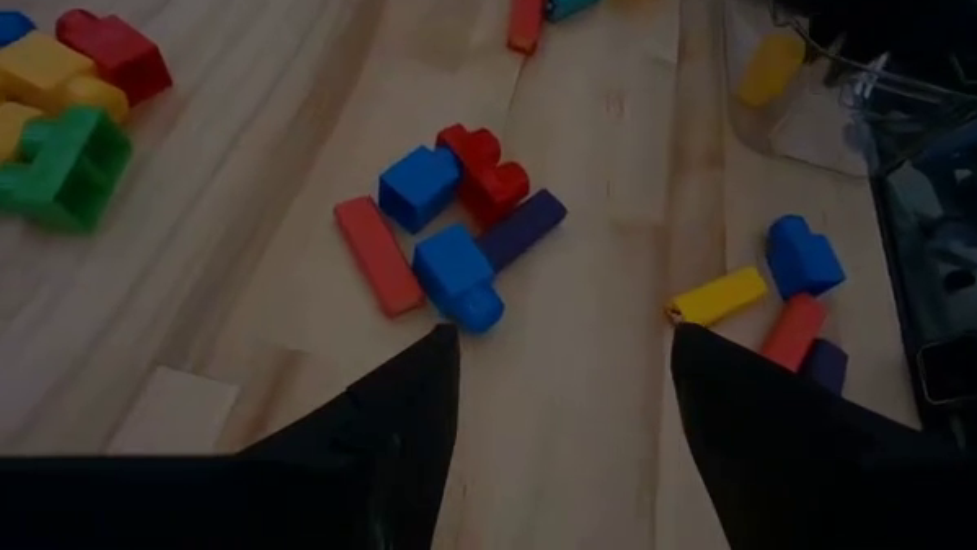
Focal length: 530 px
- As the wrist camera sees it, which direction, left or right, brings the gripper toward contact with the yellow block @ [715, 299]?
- right
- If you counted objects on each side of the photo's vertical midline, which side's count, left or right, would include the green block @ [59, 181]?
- left
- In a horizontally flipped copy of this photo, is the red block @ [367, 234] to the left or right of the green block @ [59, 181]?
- left
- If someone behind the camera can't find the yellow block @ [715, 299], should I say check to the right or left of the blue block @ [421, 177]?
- right
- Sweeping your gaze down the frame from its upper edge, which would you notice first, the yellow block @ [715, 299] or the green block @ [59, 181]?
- the green block
